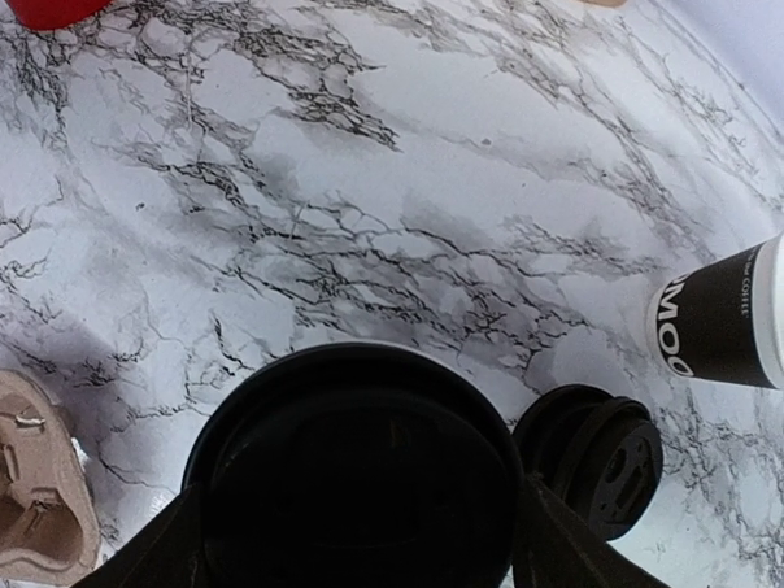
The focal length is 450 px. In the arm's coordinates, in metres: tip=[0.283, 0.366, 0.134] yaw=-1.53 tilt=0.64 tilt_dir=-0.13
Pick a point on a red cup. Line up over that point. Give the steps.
Red cup: at (47, 3)
Where the gripper would land: (363, 511)
Offset right in the picture ≈ -0.190 m
Offset up in the picture ≈ 0.252 m
Picture right, in the arm's axes = (cos(yaw), sin(yaw)) = (cos(-1.53), sin(-1.53)) = (0.041, -0.999)
Picture up, in the arm's axes = (-sin(yaw), cos(yaw)) = (0.999, 0.041)
Move = offset right · picture right + offset up · picture up = -0.190 · (0.041, -0.999) + 0.252 · (0.999, 0.041) = (0.244, 0.200) m
New position = tip + move = (0.283, 0.366) + (0.244, 0.200) = (0.527, 0.566) m
Distance to move = √(0.244² + 0.200²) = 0.315 m
Already lined up (within 0.02 m)? 0.315 ≥ 0.02, so no
